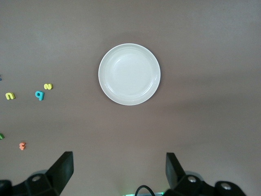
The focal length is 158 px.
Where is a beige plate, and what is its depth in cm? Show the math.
Location: (129, 73)
Opposite edges: (98, 74), (160, 74)
Span in the image = 160 - 98 = 62 px
True span: about 20.1 cm
Distance = focal length * true span / span in the image = 158 * 20.1 / 62 = 51.2 cm
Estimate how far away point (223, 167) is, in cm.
61.8
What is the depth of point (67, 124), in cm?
58.1
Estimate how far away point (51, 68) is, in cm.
52.6
